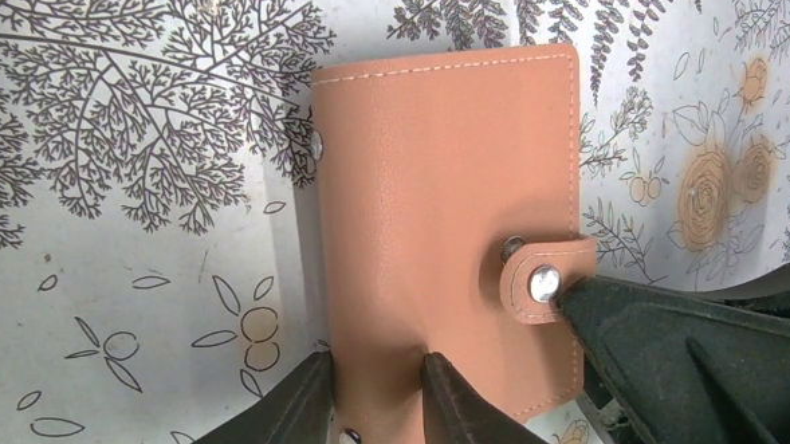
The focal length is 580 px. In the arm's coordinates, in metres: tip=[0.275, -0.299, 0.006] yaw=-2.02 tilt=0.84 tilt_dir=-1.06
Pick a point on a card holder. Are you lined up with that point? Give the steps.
Card holder: at (445, 140)
Where the gripper would land if it went straight down: (375, 362)
Error right in the image: about 0.012 m
Error up in the image: about 0.056 m
Image right, in the arm's axes = (cos(yaw), sin(yaw)) = (cos(-2.02), sin(-2.02)) = (-0.434, -0.901)
Image up, in the arm's axes = (-sin(yaw), cos(yaw)) = (0.901, -0.434)
Move = error right * image right + error up * image up = 0.012 * (-0.434, -0.901) + 0.056 * (0.901, -0.434) = (0.045, -0.035) m
Target = tip + move = (0.275, -0.299) + (0.045, -0.035) = (0.320, -0.334) m
Distance to move = sqrt(0.045^2 + (-0.035)^2) = 0.057 m
Lined up (within 0.02 m)? 0.057 >= 0.02, so no
